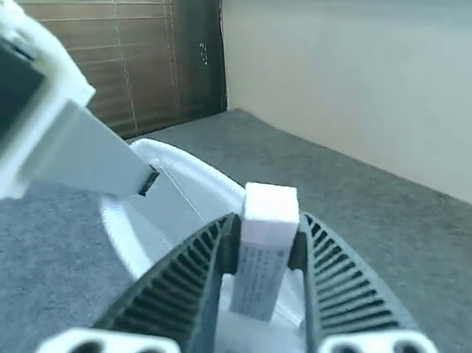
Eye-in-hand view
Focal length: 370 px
The white eraser located at (269, 205) sits twelve centimetres from the camera.
